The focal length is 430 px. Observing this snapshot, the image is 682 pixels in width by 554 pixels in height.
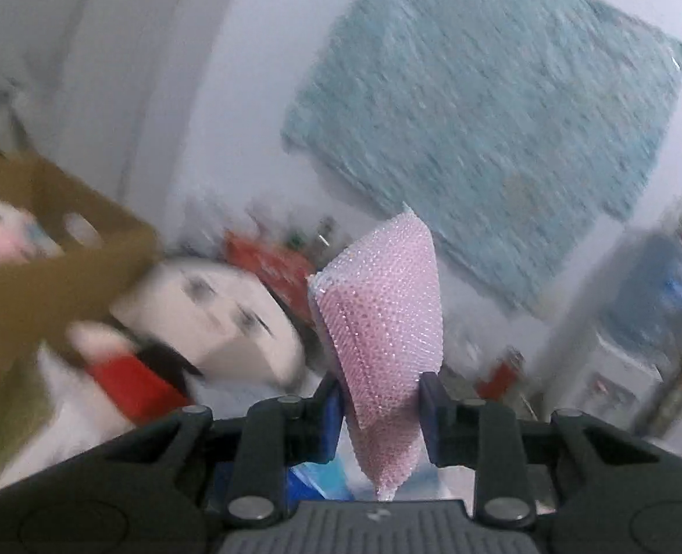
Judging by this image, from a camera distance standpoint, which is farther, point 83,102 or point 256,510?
point 83,102

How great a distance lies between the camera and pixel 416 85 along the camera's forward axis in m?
1.38

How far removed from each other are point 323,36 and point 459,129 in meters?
0.63

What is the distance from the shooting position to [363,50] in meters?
1.41

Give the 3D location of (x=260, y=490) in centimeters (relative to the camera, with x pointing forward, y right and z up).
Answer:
(6.4, -1.4, -3.4)

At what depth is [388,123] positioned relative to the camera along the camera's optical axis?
144.6 centimetres

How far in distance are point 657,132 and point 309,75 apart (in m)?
1.25

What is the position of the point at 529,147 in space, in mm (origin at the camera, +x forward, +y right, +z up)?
(1293, 611, 437)

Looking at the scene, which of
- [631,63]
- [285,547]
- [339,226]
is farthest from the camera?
[339,226]

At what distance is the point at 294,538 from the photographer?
0.05m

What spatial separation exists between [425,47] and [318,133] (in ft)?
1.64

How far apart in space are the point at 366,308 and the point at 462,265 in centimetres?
142.4

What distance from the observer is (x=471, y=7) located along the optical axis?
4.071 ft

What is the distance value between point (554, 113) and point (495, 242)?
489 mm

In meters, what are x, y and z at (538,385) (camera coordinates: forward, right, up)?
(1.272, 0.635, -0.350)

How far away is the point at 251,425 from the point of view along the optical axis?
0.280ft

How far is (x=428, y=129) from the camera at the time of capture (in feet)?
4.61

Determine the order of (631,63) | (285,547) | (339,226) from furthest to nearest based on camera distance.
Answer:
1. (339,226)
2. (631,63)
3. (285,547)

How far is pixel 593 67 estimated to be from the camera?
1.14m

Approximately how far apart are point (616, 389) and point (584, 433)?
143.1 centimetres

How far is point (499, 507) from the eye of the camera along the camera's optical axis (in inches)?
2.22

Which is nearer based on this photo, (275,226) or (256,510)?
(256,510)

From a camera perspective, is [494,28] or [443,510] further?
[494,28]
